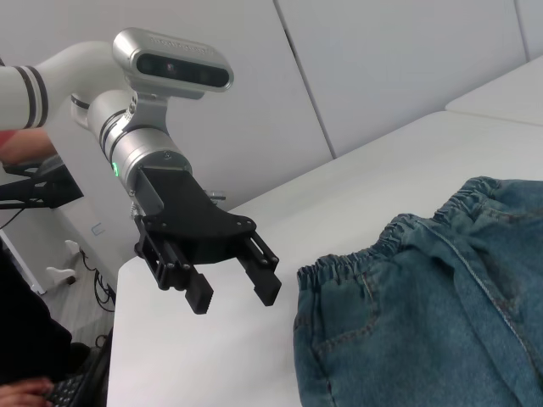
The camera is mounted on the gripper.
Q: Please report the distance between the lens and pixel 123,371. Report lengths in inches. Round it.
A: Roughly 21 inches from the viewpoint.
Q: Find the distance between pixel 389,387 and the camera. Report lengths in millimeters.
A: It's roughly 365 millimeters from the lens.
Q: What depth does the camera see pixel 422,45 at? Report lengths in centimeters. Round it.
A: Around 86 centimeters.
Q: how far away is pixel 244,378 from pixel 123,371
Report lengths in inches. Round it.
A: Approximately 6 inches.
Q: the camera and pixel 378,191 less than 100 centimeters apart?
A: yes
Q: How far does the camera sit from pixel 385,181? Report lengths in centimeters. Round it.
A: Approximately 71 centimeters.
